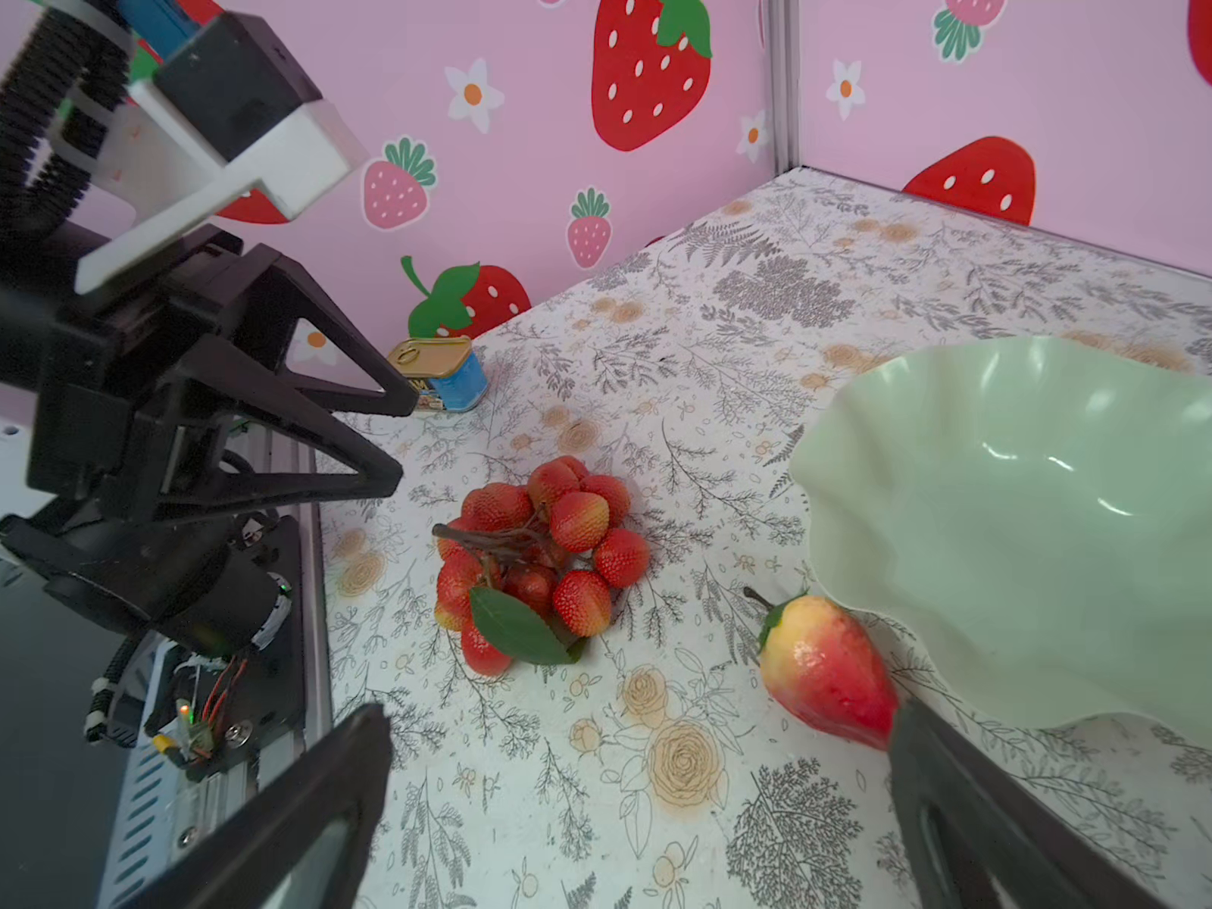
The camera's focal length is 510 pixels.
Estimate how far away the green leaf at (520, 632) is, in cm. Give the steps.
True size ≈ 6.6 cm
Endpoints: (470, 597), (563, 663)
Size in the image = √((563 − 470)² + (663 − 597)²) = 114 px
Depth = focal length × true size ÷ size in the image = 510 × 6.6 ÷ 114 = 29.5 cm
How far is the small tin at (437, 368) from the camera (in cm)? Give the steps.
True size ≈ 7.0 cm
Endpoints: (436, 338), (439, 410)
Size in the image = √((439 − 436)² + (410 − 338)²) = 72 px
Depth = focal length × true size ÷ size in the image = 510 × 7.0 ÷ 72 = 49.6 cm
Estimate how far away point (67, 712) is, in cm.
37.5
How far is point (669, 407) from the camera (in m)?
0.46
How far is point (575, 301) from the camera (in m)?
0.62
